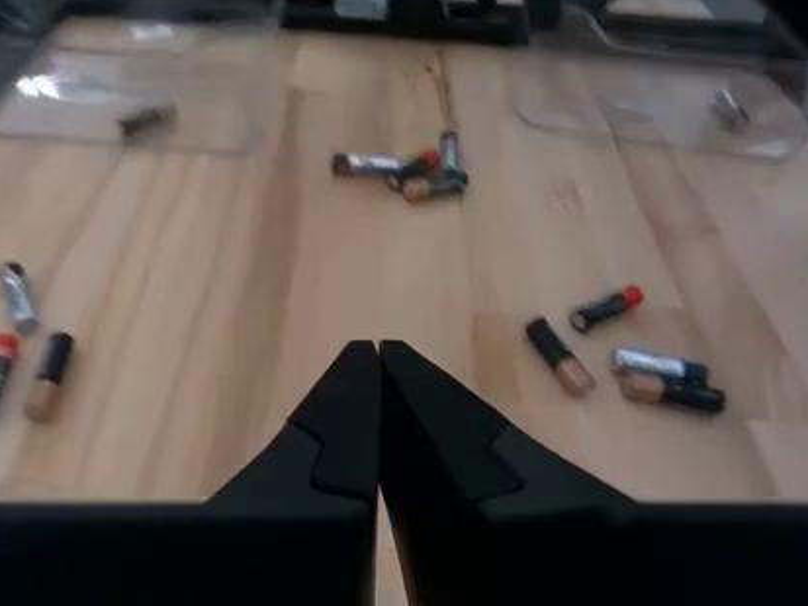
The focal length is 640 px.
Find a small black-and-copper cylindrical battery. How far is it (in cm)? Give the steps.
Location: (572, 374)
Endpoints: (529, 323), (586, 392)
Size in pixels = sqrt((586 - 529)**2 + (392 - 323)**2) = 89 px
Actual size ~ 4.9 cm
Depth = focal length * actual size / size in pixels = 640 * 4.9 / 89 = 35.2 cm
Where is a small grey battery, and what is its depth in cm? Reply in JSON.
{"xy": [16, 286], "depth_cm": 36.4}
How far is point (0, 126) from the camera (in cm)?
48.9
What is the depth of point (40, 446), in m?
0.30
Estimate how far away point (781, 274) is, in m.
0.42
